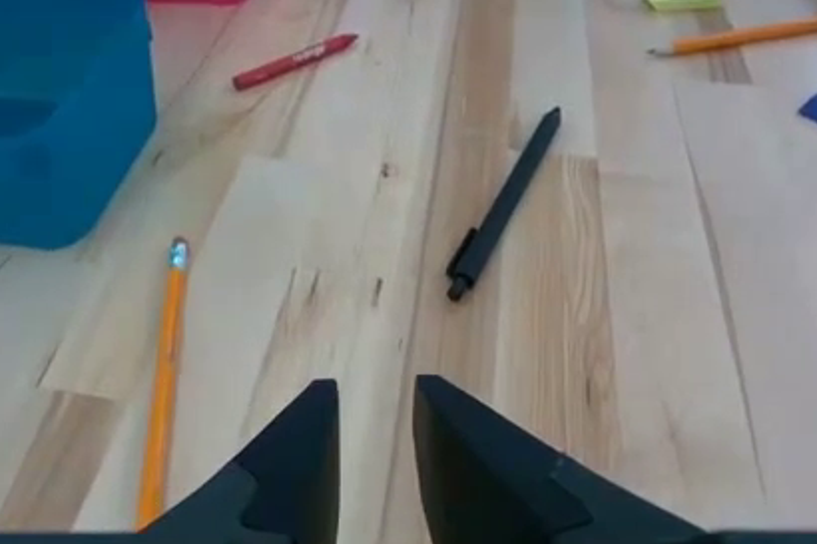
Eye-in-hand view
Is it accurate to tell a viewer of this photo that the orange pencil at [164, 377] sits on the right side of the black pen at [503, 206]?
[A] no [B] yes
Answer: A
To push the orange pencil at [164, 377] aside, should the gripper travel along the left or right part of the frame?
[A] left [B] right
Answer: A
